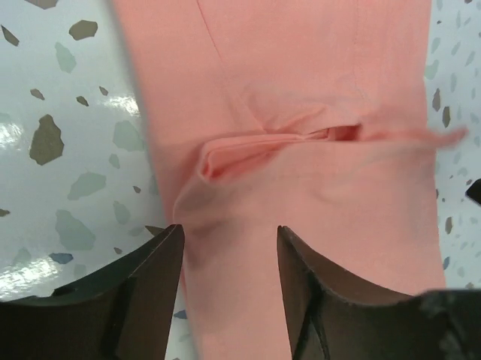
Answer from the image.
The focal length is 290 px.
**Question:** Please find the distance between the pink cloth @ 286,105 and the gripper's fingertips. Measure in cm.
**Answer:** 9.4 cm

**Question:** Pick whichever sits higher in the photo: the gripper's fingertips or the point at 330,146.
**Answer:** the point at 330,146

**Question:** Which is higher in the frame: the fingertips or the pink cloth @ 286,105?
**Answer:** the pink cloth @ 286,105

